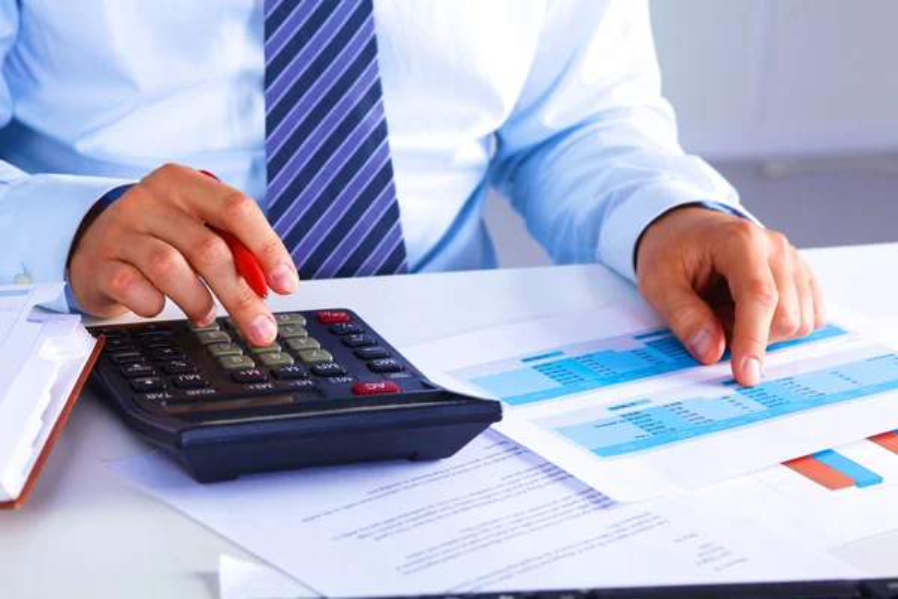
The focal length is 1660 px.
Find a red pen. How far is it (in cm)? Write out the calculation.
Position in the image: (243, 258)
Edges: (199, 171), (264, 297)
Size in the image = sqrt((264 - 199)^2 + (297 - 171)^2) = 142 px
Actual size ≈ 6.7 cm
Distance = focal length * actual size / size in the image = 1660 * 6.7 / 142 = 78.3 cm
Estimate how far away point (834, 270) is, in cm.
100.2
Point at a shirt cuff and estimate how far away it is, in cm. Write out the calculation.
Position in the image: (644, 216)
Edges: (596, 252), (738, 204)
Size in the image = sqrt((738 - 596)^2 + (252 - 204)^2) = 150 px
Actual size ≈ 9.0 cm
Distance = focal length * actual size / size in the image = 1660 * 9.0 / 150 = 99.6 cm
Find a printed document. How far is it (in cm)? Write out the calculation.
Position in the image: (470, 527)
Edges: (117, 467), (853, 575)
Size in the image = sqrt((853 - 117)^2 + (575 - 467)^2) = 744 px
Actual size ≈ 30.0 cm
Distance = focal length * actual size / size in the image = 1660 * 30.0 / 744 = 66.9 cm
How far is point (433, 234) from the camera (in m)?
1.138
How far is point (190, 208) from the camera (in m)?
0.799
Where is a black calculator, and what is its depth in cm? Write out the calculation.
Position in the image: (280, 394)
Edges: (95, 376), (499, 415)
Size in the image = sqrt((499 - 95)^2 + (415 - 376)^2) = 406 px
Actual size ≈ 17.5 cm
Distance = focal length * actual size / size in the image = 1660 * 17.5 / 406 = 71.6 cm
